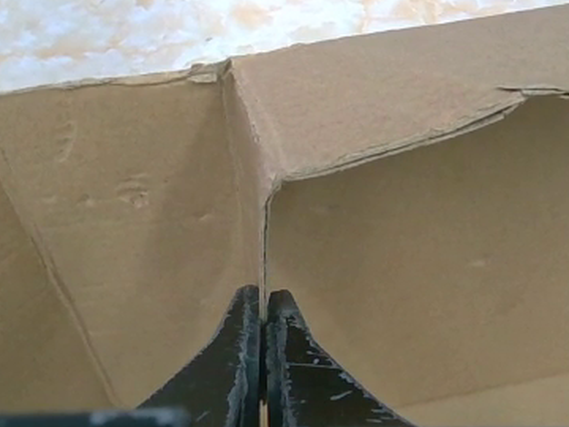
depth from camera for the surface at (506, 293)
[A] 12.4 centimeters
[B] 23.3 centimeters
[B] 23.3 centimeters
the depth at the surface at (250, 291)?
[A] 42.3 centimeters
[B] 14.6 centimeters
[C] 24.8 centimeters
[B] 14.6 centimeters
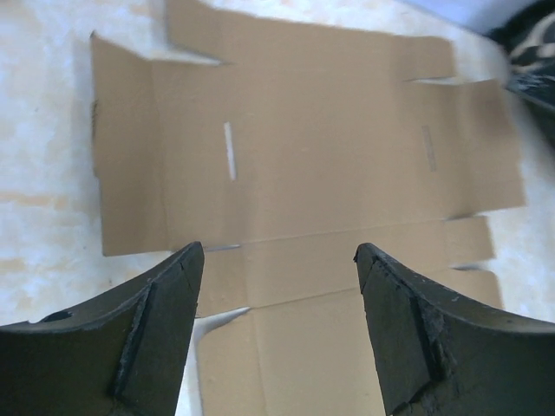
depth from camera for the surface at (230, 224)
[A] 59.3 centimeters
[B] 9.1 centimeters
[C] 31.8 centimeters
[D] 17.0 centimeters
[C] 31.8 centimeters
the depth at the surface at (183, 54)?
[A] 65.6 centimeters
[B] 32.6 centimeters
[B] 32.6 centimeters
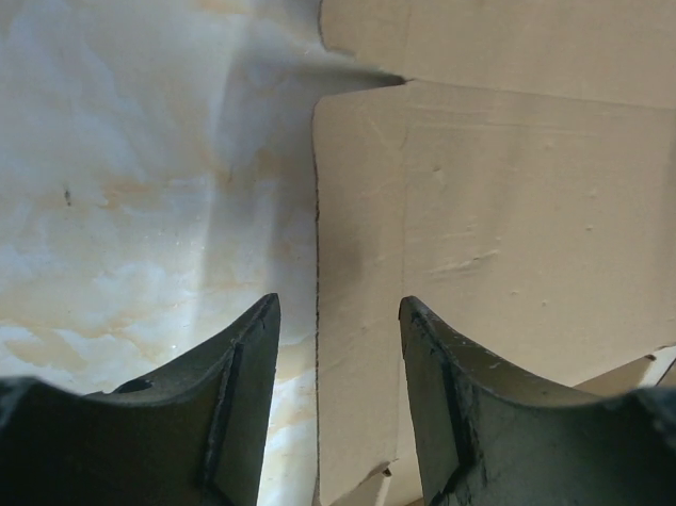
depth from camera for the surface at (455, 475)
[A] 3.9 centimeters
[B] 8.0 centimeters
[B] 8.0 centimeters
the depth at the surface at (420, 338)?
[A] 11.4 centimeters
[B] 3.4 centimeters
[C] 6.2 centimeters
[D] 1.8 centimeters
[A] 11.4 centimeters
